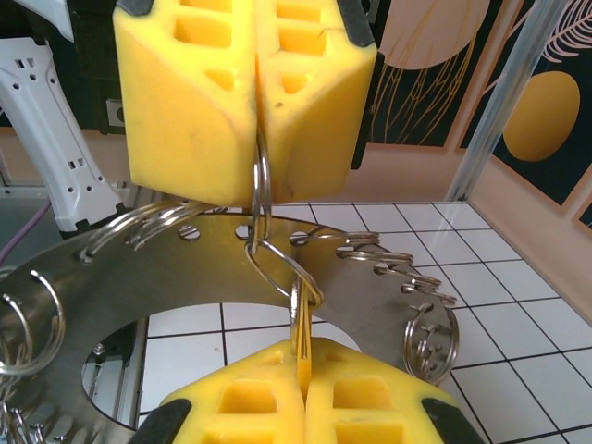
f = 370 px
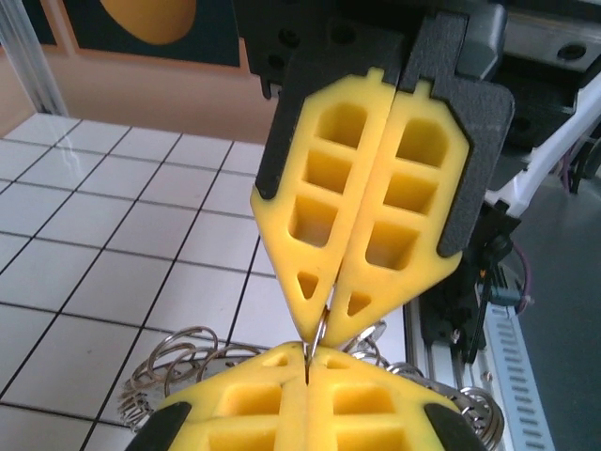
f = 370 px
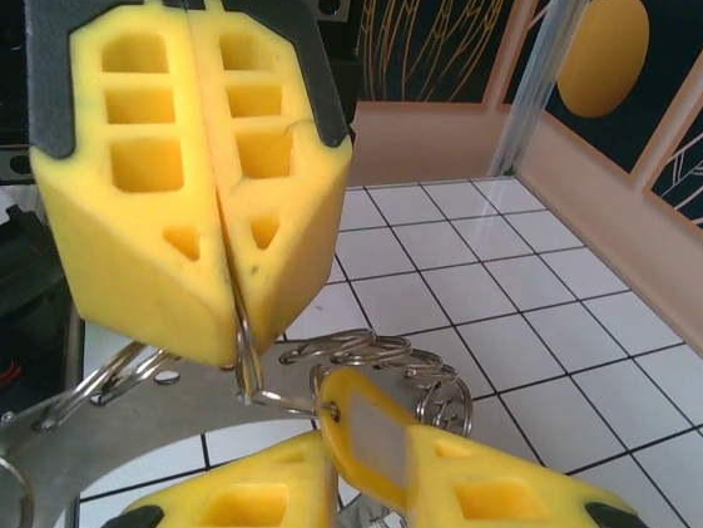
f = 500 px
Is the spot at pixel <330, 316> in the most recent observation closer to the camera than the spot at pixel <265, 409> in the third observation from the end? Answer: no
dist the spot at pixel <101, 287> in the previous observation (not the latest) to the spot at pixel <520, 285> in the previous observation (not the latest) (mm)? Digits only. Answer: 540
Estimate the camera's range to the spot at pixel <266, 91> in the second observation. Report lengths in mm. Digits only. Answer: 149
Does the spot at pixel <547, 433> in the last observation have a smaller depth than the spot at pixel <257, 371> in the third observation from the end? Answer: no
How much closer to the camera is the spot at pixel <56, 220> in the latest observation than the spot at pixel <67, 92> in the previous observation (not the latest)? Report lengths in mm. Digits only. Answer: 676
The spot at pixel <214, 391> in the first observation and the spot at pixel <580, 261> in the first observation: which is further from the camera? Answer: spot at pixel <580, 261> in the first observation
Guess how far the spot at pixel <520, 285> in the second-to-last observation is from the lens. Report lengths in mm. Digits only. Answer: 493
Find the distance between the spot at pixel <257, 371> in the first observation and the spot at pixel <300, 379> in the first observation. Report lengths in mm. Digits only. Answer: 9
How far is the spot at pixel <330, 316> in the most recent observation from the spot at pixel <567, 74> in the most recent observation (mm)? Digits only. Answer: 587
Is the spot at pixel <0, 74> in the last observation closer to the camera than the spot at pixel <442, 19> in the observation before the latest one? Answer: no
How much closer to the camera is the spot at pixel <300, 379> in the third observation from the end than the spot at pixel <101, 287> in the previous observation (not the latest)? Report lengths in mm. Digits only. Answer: 382
